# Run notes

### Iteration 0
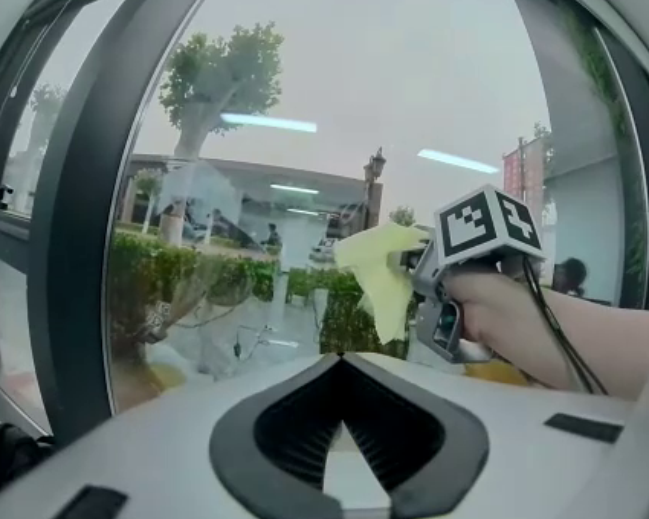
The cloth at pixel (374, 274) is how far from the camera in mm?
about 322 millimeters
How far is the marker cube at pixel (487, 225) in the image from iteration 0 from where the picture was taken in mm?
about 165 millimeters

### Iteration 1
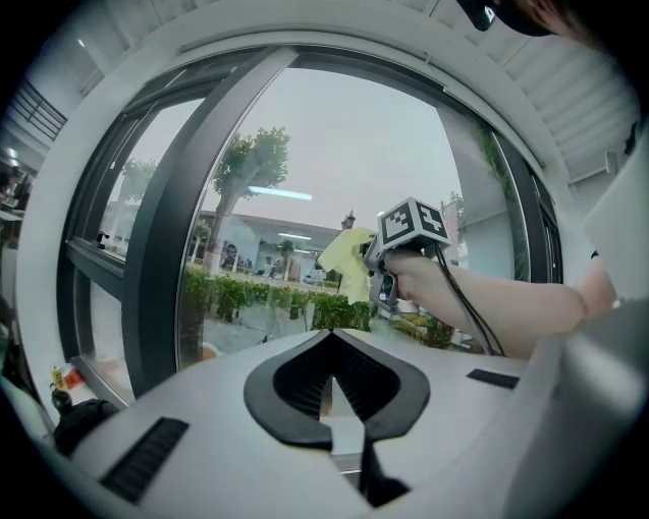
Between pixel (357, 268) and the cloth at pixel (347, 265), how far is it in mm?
about 25 millimeters
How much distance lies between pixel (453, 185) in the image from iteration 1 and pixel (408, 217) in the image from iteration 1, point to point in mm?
about 4414 millimeters
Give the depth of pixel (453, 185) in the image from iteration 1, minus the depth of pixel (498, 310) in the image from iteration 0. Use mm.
2695 millimeters
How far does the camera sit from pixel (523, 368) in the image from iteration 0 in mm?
about 155 millimeters
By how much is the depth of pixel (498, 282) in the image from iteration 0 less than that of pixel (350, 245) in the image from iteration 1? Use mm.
174 millimeters
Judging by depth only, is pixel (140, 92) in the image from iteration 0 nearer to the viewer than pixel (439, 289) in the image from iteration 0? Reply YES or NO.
NO
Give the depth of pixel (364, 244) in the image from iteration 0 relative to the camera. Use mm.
about 339 millimeters
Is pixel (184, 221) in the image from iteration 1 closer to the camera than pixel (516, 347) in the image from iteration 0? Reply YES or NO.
NO
